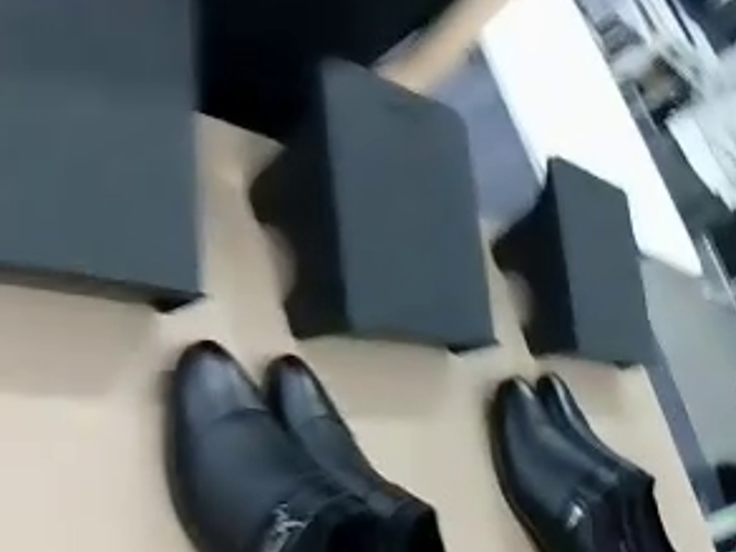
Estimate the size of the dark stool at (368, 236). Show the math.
Actual span ≈ 23.9 cm
Endpoints: (344, 64), (382, 336)
Span in pixels = sqrt((382 - 344)^2 + (336 - 64)^2) = 275 px
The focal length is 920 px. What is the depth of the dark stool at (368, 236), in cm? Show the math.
Depth = focal length * actual span / span in pixels = 920 * 23.9 / 275 = 80.0 cm
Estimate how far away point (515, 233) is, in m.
1.09
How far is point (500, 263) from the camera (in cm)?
110.5
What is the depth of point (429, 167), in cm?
84.4
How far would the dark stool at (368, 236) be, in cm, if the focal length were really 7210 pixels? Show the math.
Depth = focal length * actual span / span in pixels = 7210 * 23.9 / 275 = 626.6 cm
